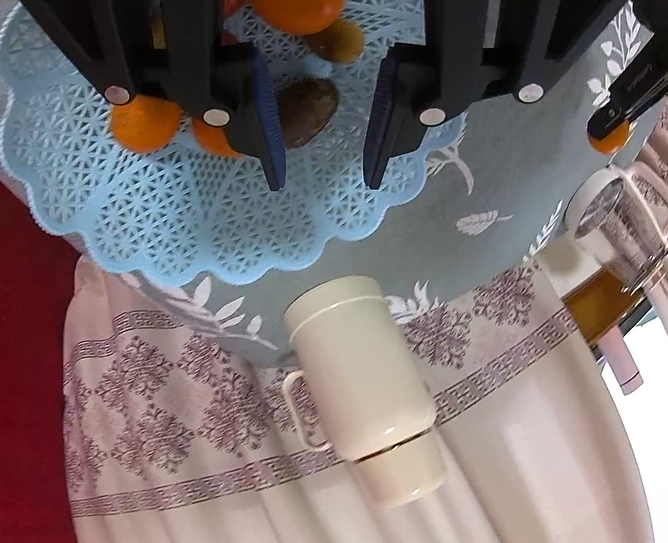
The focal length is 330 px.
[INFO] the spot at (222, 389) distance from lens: 52.9 cm
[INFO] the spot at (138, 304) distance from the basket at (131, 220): 65.8 cm
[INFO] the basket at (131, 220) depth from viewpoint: 15.4 cm
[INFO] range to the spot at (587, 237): 44.5 cm
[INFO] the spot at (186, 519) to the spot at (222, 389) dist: 29.8 cm
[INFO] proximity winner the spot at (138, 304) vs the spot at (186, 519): the spot at (186, 519)
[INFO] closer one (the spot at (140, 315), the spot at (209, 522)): the spot at (209, 522)
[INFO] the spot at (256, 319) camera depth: 35.0 cm
